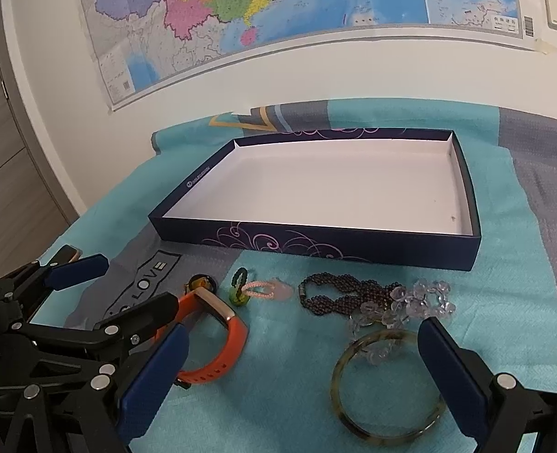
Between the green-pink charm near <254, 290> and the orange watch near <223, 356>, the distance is 6.3cm.
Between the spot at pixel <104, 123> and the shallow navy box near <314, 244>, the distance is 83.7cm.
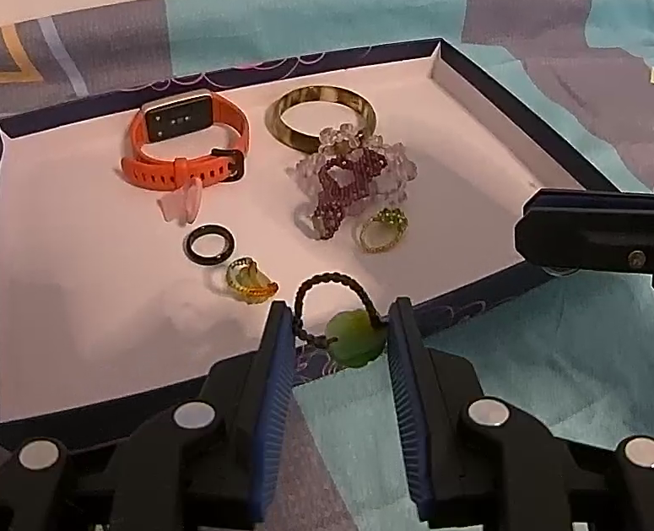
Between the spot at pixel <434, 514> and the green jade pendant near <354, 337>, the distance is 5.9cm.
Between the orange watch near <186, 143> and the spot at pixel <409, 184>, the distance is 12.8cm.
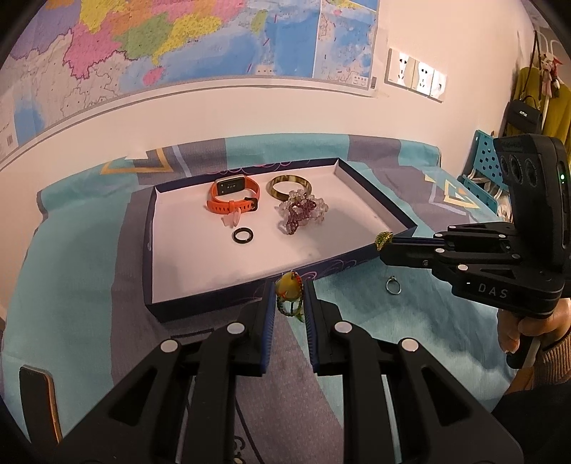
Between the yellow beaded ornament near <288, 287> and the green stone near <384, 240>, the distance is 8.7cm.
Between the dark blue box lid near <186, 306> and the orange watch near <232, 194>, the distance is 18.2cm.
